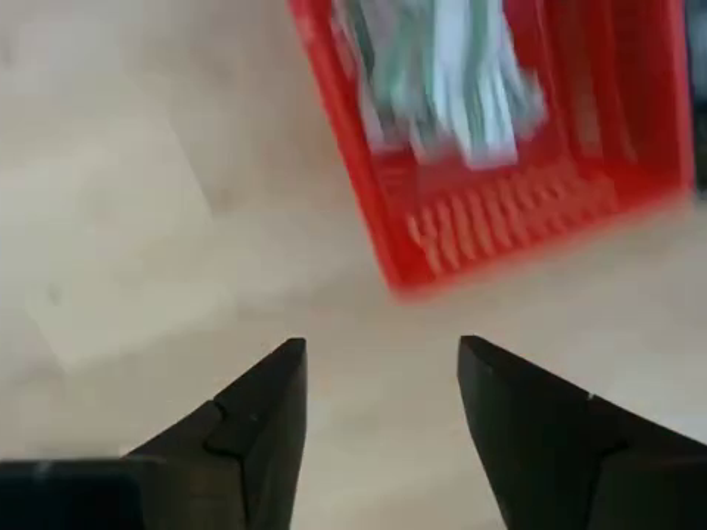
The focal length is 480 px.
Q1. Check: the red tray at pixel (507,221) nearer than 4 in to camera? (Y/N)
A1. N

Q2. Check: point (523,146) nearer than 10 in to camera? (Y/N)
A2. Y

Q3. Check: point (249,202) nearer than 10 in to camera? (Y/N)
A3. Y

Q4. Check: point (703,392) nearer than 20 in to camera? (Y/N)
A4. Y

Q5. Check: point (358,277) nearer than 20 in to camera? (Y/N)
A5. Y

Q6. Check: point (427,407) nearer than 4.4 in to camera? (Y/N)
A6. N

